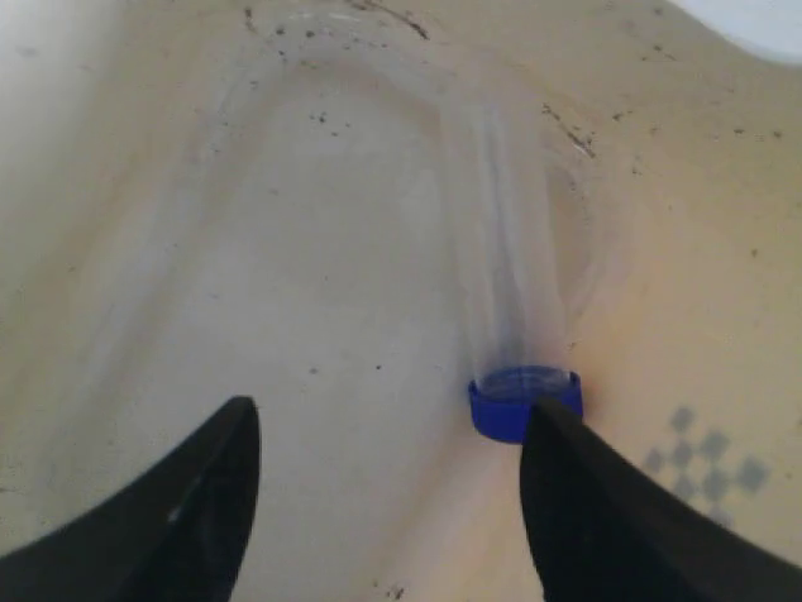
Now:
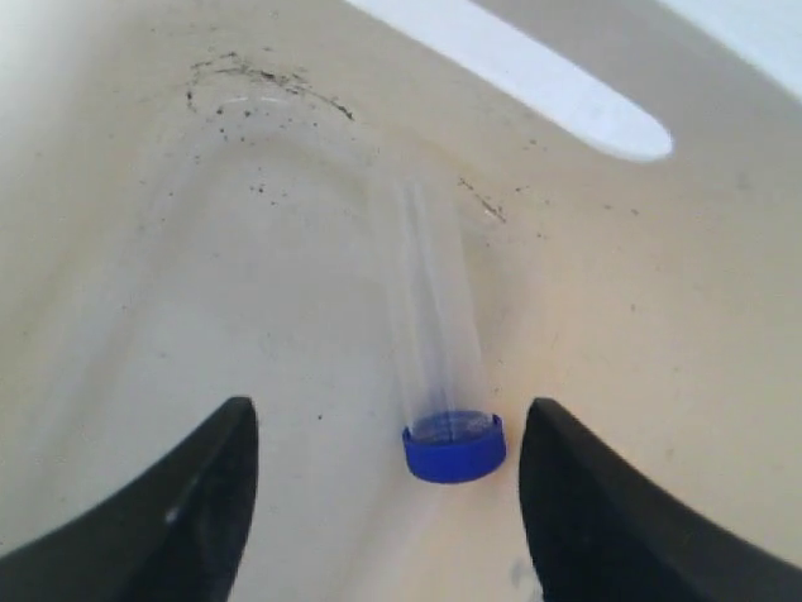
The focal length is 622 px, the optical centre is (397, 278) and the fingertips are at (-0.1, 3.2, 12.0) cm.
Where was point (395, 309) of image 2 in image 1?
[465, 253]
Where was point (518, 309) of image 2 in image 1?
[604, 255]
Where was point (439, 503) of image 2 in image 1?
[504, 465]
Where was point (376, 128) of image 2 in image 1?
[453, 48]
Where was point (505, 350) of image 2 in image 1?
[587, 301]
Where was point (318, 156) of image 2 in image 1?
[386, 81]
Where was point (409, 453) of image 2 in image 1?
[475, 409]
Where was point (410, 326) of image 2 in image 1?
[482, 272]
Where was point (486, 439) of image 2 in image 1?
[563, 398]
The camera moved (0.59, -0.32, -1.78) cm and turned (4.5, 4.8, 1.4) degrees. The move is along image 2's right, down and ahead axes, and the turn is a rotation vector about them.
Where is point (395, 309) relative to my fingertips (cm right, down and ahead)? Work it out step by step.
Same point in image 1: (465, 253)
Lens distortion: small
Without the rotation = (465, 253) rotated by (-4.5, -4.8, -1.4) degrees = (413, 301)
Disparity in x = 413 − 395 = 18 px
Pixels from centre = 413 − 397 = 16 px
Depth = (focal length × move right − pixels from centre × move ahead) / disparity = (622 × 0.59 − 16 × (-1.78)) / 18 = (366.98 − (-28.48)) / 18 = 395.46 / 18 = 22.0 cm
Right of the camera = (x − centre x) × depth / focal length = (395 − 397) × 22.0 / 622 = -0.1 cm
Down from the camera = (y − centre y) × depth / focal length = (309 − 278) × 22.0 / 622 = 1.1 cm
From the fingertips = (right, down, depth) − fingertips = (-0.1, 1.1, 22.0) − (-0.1, 3.2, 12.0) = (0.0, -2.1, 10.0) cm
If I closed now, would that point be between the fingertips? no
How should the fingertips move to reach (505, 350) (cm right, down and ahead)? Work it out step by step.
Same point in image 1: (587, 301)
Lens distortion: small
Without the rotation = (587, 301) rotated by (-4.5, -4.8, -1.4) degrees = (533, 345)
Disparity in x = 533 − 505 = 28 px
Pixels from centre = 533 − 397 = 136 px
Depth = (focal length × move right − pixels from centre × move ahead) / disparity = (622 × 0.59 − 136 × (-1.78)) / 28 = (366.98 − (-242.08)) / 28 = 609.06 / 28 = 21.8 cm
Right of the camera = (x − centre x) × depth / focal length = (505 − 397) × 21.8 / 622 = 3.8 cm
Down from the camera = (y − centre y) × depth / focal length = (350 − 278) × 21.8 / 622 = 2.5 cm
From the fingertips = (right, down, depth) − fingertips = (3.8, 2.5, 21.8) − (-0.1, 3.2, 12.0) = (3.9, -0.7, 9.8) cm
If I closed now, would that point be between the fingertips? no
